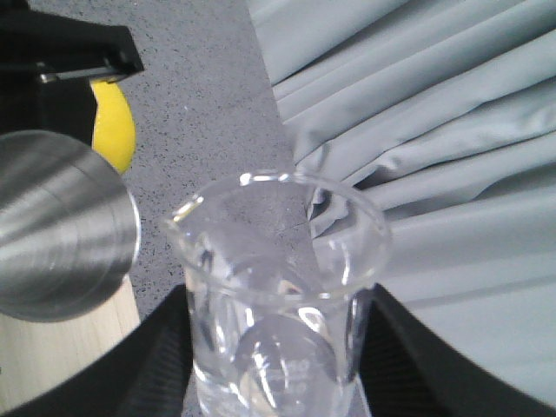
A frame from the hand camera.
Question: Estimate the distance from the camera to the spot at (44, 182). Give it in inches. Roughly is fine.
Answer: 4 inches

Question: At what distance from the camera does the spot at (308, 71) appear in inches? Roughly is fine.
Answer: 24 inches

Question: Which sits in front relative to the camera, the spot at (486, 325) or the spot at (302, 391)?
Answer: the spot at (302, 391)

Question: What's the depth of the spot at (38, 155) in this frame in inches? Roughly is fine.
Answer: 4 inches

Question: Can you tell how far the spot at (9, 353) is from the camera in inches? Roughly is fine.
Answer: 9 inches

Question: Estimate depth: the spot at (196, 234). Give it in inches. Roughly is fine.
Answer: 5 inches

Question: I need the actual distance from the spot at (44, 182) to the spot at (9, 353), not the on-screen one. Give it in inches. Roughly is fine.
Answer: 7 inches

